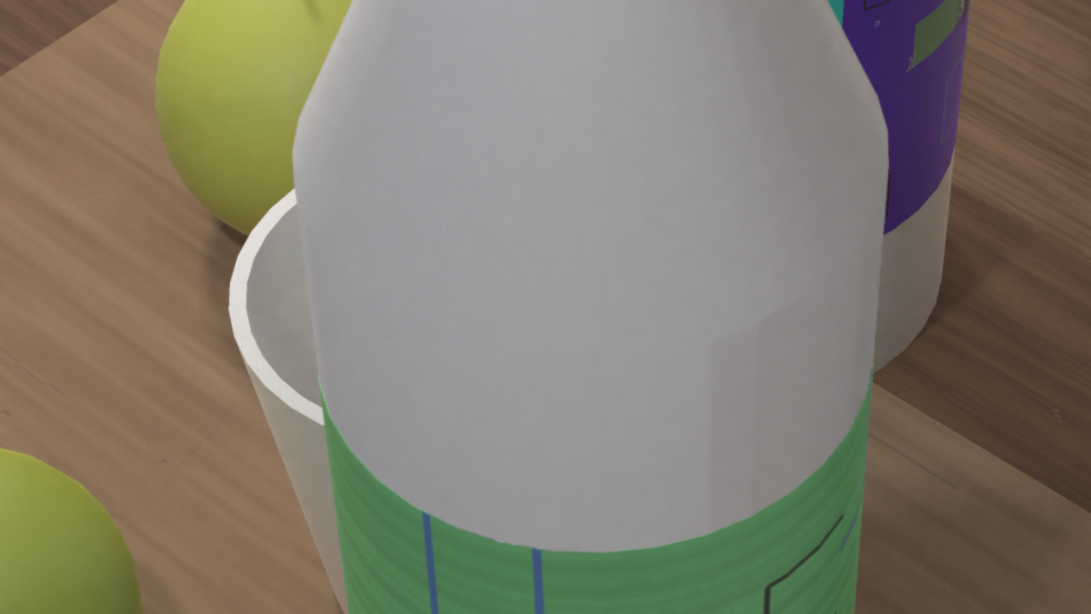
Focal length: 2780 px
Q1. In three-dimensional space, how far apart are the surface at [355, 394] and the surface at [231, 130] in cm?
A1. 22.3cm

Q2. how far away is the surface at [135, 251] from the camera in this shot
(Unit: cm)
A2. 61.2cm

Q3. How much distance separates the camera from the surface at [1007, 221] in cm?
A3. 61.1cm

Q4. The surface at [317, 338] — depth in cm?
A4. 36.6cm

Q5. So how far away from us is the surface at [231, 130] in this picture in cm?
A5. 57.1cm

